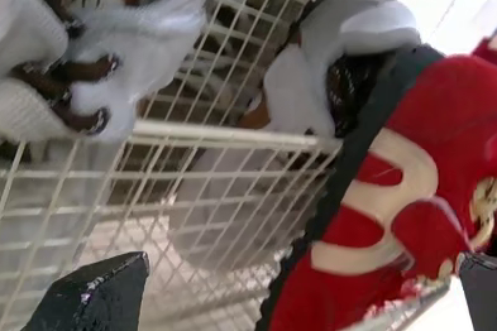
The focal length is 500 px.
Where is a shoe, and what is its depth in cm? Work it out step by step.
Location: (449, 128)
Endpoints: (335, 167), (453, 269)
Size in pixels = sqrt((453 - 335)^2 + (269 - 167)^2) = 156 px
Real size: about 6.2 cm
Depth = focal length * real size / size in pixels = 500 * 6.2 / 156 = 19.9 cm
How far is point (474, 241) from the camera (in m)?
0.193
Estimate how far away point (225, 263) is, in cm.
26.5
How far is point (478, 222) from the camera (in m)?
0.192
